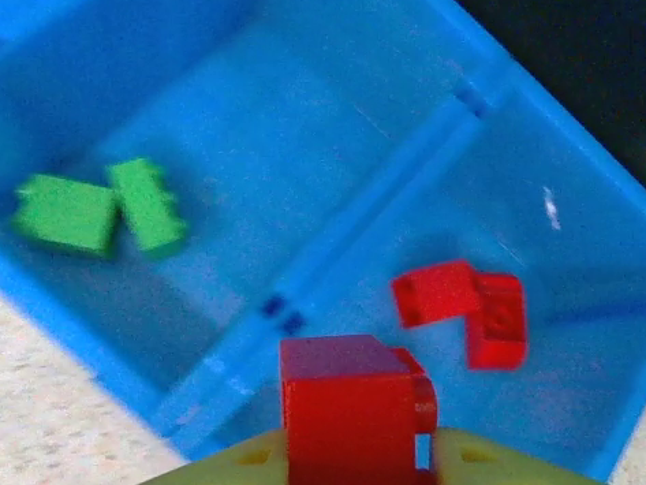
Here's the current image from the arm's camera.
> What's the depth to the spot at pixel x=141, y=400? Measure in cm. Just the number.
23.3
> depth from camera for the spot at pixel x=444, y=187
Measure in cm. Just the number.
35.1
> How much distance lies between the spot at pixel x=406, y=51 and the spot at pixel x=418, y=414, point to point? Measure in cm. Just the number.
24.6
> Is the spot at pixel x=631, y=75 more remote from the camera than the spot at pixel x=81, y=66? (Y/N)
Y
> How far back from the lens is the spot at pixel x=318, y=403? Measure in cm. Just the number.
7.8
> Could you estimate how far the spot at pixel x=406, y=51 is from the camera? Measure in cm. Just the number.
28.7
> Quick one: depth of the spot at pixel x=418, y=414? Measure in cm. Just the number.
8.0
